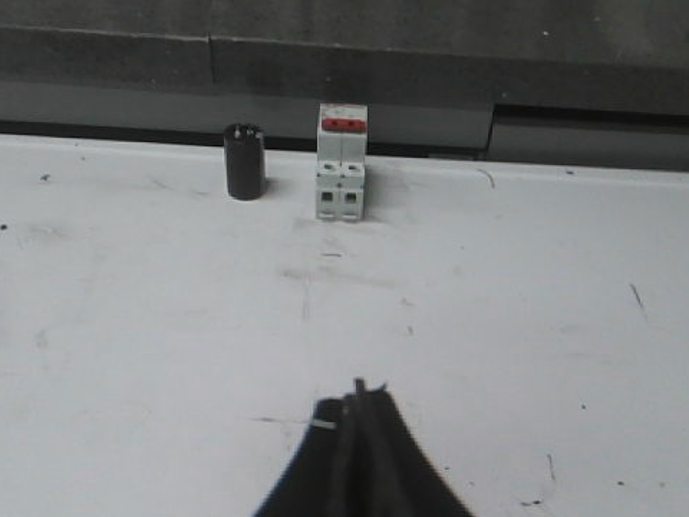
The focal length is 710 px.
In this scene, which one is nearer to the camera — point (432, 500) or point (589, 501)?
point (432, 500)

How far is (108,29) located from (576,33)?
364 mm

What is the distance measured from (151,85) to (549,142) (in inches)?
12.96

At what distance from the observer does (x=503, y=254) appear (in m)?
0.506

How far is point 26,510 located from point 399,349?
0.216m

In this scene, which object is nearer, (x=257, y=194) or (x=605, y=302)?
(x=605, y=302)

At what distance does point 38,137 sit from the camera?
60.5 cm

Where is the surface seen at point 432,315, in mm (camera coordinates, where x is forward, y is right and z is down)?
(456, 57, 37)

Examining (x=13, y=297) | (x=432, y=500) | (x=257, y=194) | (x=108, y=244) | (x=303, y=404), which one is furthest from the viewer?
(x=257, y=194)

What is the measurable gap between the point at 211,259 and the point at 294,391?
0.130 meters

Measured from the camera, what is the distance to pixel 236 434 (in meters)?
0.379

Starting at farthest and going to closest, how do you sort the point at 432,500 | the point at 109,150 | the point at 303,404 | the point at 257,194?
1. the point at 109,150
2. the point at 257,194
3. the point at 303,404
4. the point at 432,500

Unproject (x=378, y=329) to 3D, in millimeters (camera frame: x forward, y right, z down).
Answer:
(444, 21, 45)

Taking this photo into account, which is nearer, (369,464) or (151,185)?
(369,464)

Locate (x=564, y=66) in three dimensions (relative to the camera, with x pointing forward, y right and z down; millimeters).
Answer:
(532, 165, -144)

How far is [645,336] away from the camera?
1.481ft

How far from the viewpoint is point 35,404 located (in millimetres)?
387

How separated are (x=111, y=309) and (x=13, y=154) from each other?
0.206 meters

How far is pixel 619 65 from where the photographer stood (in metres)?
0.530

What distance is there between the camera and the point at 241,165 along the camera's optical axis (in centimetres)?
52.1

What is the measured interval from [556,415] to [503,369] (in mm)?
40

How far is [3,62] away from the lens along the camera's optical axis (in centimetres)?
54.4

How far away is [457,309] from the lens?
0.461 metres
